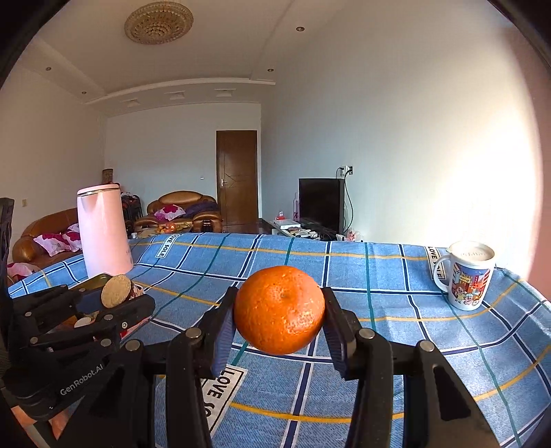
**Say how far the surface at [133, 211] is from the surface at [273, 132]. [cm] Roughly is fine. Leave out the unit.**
298

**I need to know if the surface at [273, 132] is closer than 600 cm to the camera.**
Yes

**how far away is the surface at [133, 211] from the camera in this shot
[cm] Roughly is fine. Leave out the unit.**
331

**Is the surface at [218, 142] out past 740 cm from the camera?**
No

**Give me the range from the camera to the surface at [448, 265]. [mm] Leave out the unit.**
302

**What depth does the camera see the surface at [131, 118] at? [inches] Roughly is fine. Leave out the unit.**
124

